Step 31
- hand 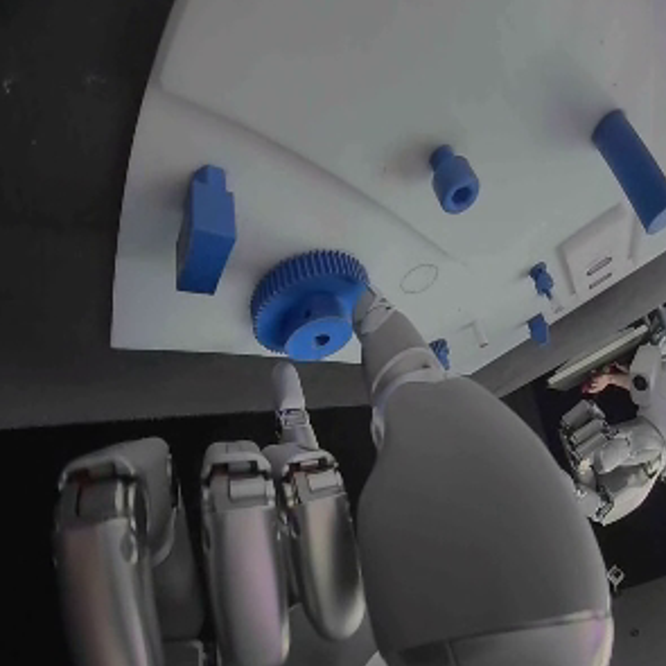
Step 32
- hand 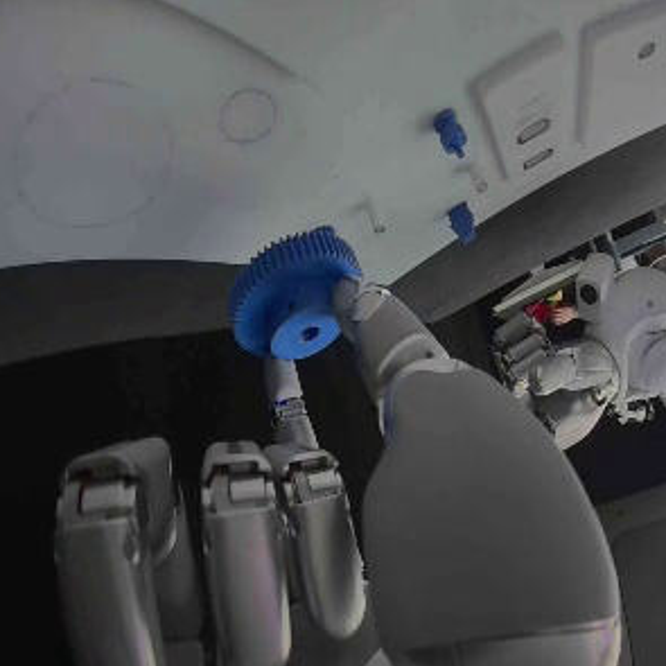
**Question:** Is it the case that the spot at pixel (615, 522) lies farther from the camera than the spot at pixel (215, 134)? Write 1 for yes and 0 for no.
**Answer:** 1

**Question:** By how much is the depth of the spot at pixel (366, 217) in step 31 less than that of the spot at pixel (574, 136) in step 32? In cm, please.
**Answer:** 5.0 centimeters.

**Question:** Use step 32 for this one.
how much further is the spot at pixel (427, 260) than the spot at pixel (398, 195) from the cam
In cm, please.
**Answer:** 14.6 centimeters.

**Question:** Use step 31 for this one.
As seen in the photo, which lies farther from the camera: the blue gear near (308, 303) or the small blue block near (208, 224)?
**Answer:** The blue gear.

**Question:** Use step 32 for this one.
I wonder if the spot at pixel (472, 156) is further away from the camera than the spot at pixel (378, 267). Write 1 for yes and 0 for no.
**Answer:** 0

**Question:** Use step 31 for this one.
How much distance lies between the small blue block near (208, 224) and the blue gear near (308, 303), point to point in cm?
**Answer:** 6.4 centimeters.

